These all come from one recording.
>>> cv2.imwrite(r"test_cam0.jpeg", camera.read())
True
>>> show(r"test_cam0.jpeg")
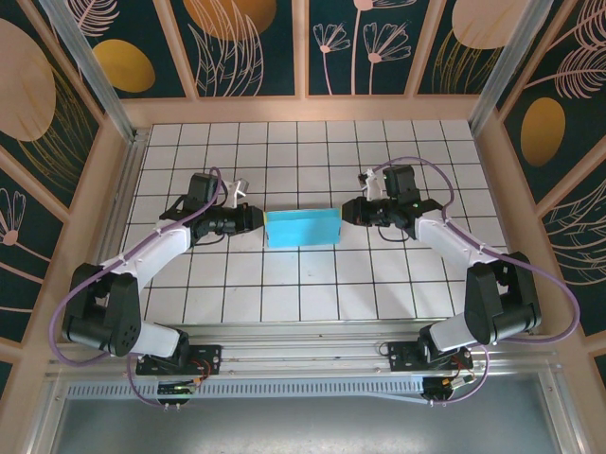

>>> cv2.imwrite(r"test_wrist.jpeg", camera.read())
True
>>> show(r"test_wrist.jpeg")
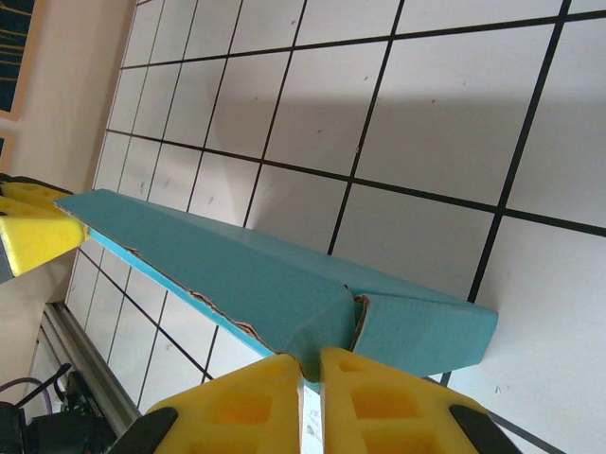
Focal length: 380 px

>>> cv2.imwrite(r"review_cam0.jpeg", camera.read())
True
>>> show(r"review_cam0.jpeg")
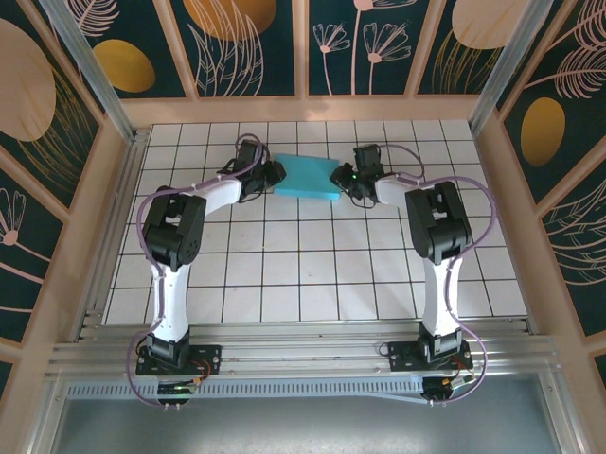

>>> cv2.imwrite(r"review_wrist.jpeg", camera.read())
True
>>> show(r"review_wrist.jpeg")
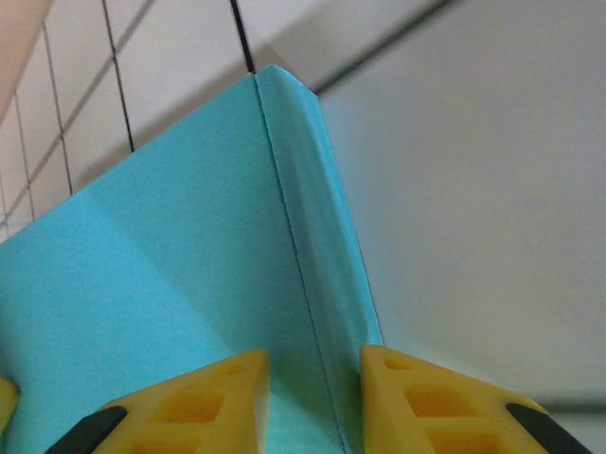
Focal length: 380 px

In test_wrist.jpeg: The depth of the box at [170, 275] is 115 mm.
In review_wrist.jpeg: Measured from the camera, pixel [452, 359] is 97 mm away.
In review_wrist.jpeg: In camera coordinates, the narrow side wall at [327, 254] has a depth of 94 mm.
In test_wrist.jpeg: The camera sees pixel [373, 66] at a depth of 261 mm.
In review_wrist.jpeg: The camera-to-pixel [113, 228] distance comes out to 131 mm.
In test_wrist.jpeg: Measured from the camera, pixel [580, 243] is 170 mm away.
